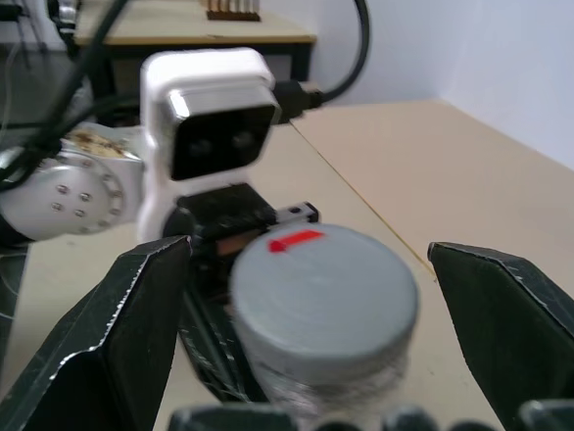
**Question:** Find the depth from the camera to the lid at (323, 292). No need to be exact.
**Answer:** 87 millimeters

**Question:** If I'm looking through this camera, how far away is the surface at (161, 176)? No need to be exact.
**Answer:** 160 millimeters

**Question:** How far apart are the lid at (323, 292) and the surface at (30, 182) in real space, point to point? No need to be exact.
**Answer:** 187 millimeters

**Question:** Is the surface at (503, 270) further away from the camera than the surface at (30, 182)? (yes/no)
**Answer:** No

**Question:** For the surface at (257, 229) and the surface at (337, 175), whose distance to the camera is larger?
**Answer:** The surface at (337, 175)

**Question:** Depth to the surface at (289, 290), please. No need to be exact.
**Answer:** 87 millimeters

